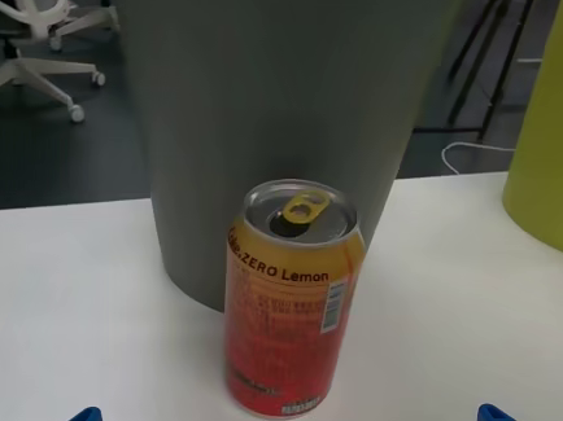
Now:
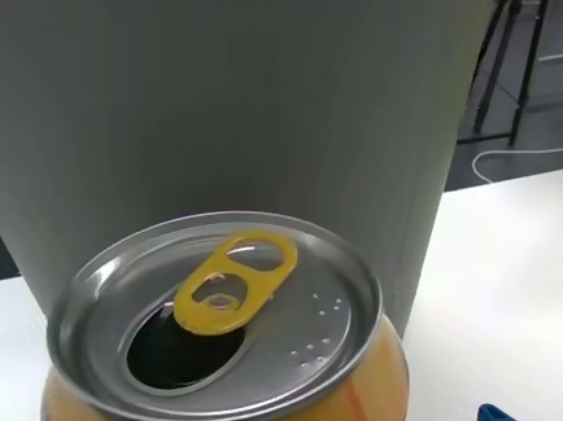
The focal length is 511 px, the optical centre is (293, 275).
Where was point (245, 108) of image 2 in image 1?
[309, 137]
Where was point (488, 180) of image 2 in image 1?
[454, 170]
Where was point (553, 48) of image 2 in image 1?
[530, 52]
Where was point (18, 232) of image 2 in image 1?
[177, 176]
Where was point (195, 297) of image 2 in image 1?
[290, 210]
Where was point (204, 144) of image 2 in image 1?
[288, 149]
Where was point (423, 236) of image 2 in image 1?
[379, 204]
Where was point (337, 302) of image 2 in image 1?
[341, 219]
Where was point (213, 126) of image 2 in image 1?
[294, 142]
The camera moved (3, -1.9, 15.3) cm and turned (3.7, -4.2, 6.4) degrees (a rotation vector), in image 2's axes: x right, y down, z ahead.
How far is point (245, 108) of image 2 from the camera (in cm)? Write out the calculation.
Same point in image 1: (309, 137)
Lens distortion: small
With the camera's turn undone = (309, 137) rotated by (-3.7, 4.2, -6.4) degrees = (333, 168)
Shift in x = 333 - 245 = 88 px
Pixels from centre = 333 - 293 = 40 px
Depth = (focal length * move right - pixels from centre * move ahead) / shift = (511 * 3 - 40 * 15.3) / 88 = (1533 - 612) / 88 = 921 / 88 = 10.5 cm
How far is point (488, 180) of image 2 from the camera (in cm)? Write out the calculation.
Same point in image 1: (454, 170)
Lens distortion: small
With the camera's turn undone = (454, 170) rotated by (-3.7, 4.2, -6.4) degrees = (483, 182)
Shift in x = 483 - 488 = -5 px, too small to triangulate
Depth: about 197.5 cm
